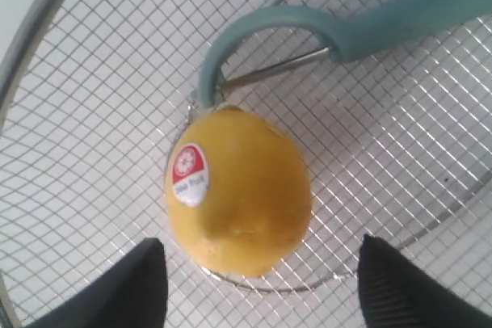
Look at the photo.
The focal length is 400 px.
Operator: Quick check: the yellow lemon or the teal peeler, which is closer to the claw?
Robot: yellow lemon
